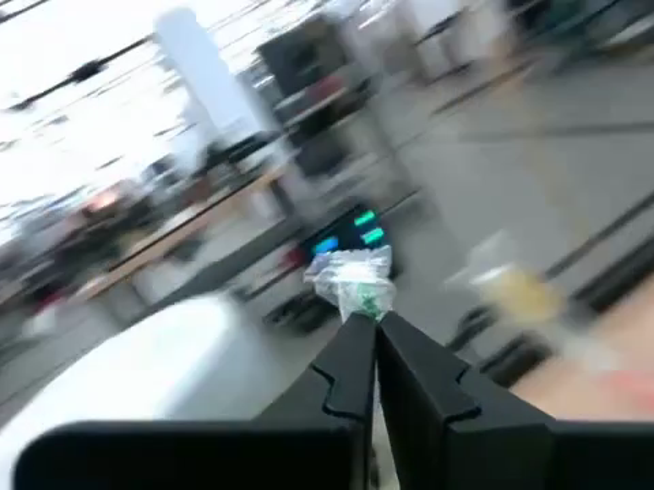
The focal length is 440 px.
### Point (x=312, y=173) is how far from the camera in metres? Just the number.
3.36

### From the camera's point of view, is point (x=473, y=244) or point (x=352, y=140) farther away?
point (x=352, y=140)

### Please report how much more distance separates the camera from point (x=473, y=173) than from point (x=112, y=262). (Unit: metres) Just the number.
0.67

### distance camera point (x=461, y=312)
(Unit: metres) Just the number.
1.87

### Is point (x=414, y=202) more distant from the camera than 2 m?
Yes.

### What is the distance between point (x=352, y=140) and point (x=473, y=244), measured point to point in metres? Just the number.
1.48

